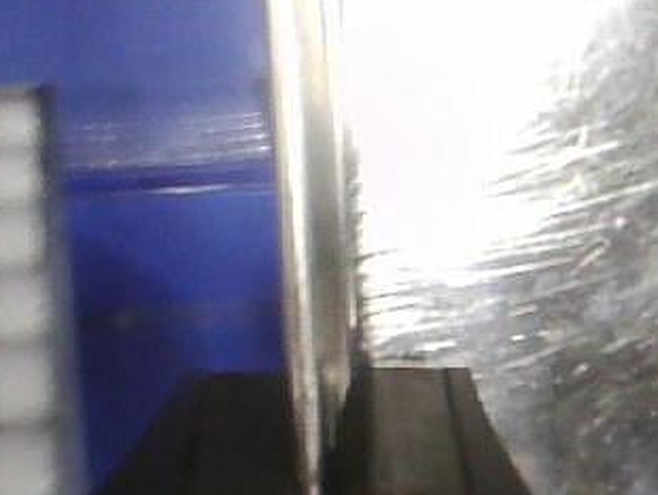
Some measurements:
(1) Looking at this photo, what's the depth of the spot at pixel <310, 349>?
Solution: Approximately 0.115 m
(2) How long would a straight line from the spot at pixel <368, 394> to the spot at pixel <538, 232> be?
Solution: Approximately 0.074 m
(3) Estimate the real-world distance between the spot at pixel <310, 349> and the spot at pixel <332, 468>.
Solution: Approximately 0.016 m
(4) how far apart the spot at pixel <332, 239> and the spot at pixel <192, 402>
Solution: Approximately 0.045 m
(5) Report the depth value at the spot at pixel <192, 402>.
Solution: Approximately 0.106 m
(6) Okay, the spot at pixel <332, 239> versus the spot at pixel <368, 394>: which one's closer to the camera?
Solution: The spot at pixel <368, 394>
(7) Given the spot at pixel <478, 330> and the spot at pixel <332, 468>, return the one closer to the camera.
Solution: The spot at pixel <332, 468>
